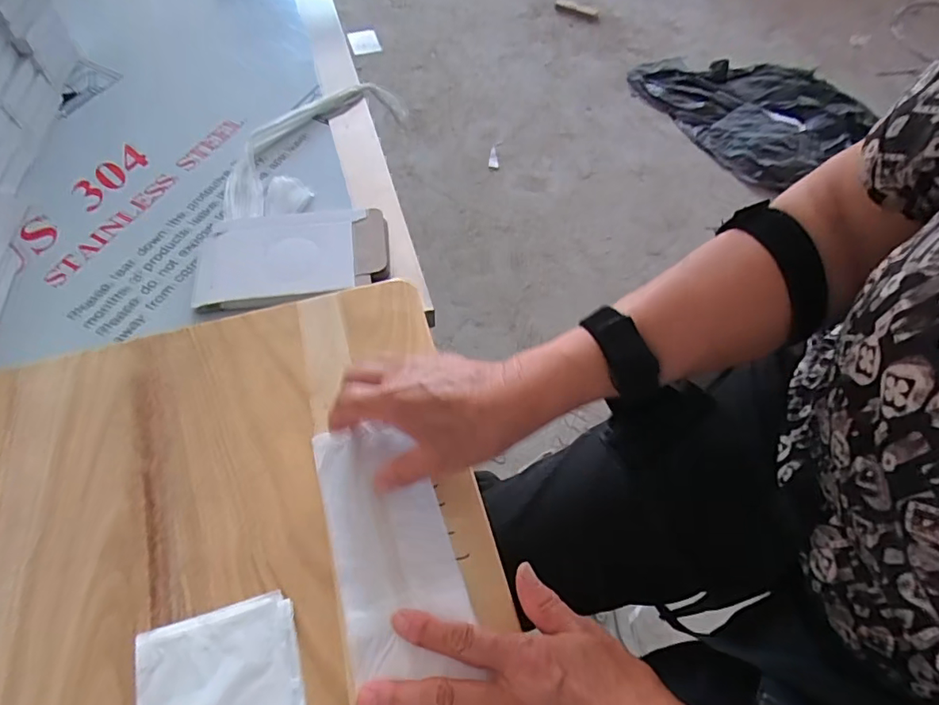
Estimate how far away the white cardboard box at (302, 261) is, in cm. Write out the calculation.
Endpoints: (196, 269), (388, 250)
Physical size ≈ 19.3 cm
Apparent size = √((388 - 196)² + (269 - 250)²) = 193 px
Focal length ≈ 520 px
Distance from the camera = focal length · physical size / apparent size = 520 · 19.3 / 193 = 52.0 cm
